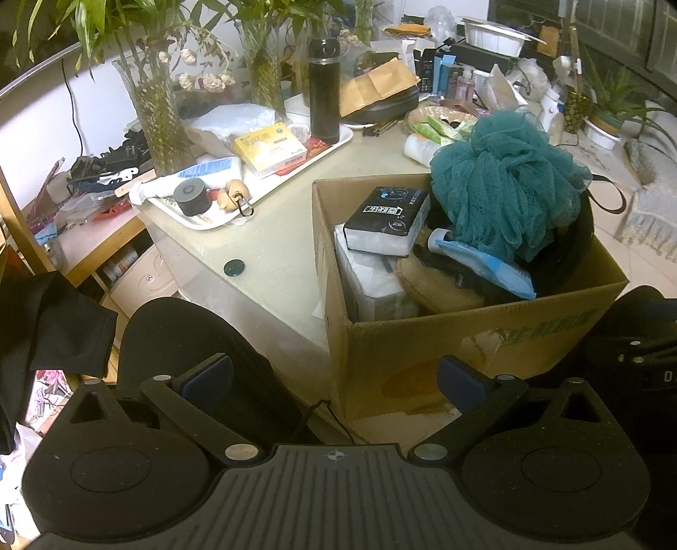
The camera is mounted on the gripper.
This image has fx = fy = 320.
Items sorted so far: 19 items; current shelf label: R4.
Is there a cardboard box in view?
Yes, there is.
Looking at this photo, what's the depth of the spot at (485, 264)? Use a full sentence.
The camera's distance to the spot at (485, 264) comes out to 19.9 cm.
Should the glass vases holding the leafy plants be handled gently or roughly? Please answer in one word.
Gently
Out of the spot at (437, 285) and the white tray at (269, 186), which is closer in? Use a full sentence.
The nearer to the camera, of the spot at (437, 285) and the white tray at (269, 186), is the spot at (437, 285).
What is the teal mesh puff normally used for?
Lathering and washing the body
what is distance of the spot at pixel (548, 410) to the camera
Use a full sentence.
The spot at pixel (548, 410) lies at roughly 6.6 cm from the camera.
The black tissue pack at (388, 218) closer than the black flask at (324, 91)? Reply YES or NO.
YES
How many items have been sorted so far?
19 items
